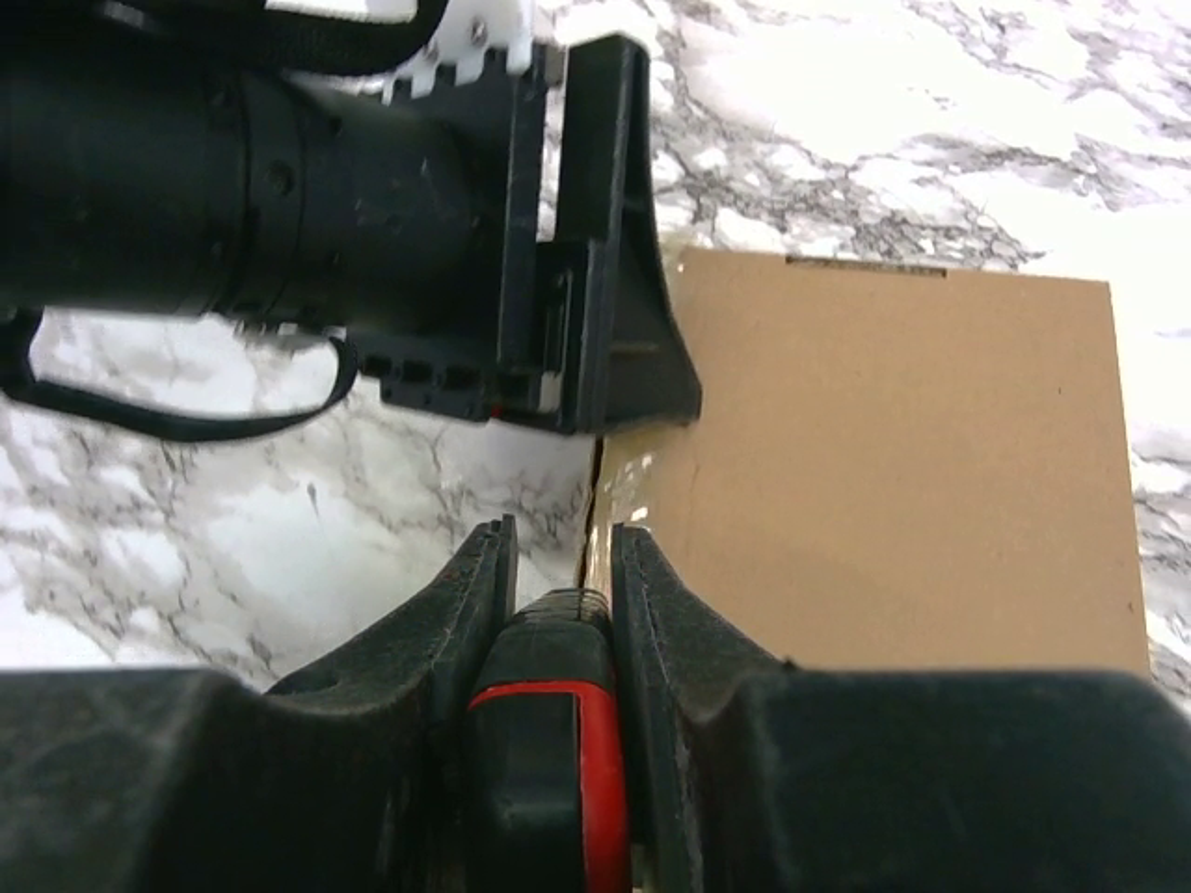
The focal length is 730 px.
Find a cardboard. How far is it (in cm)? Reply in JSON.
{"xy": [896, 493], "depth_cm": 24.7}
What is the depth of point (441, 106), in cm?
18.2
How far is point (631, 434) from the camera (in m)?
0.255
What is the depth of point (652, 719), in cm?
7.1
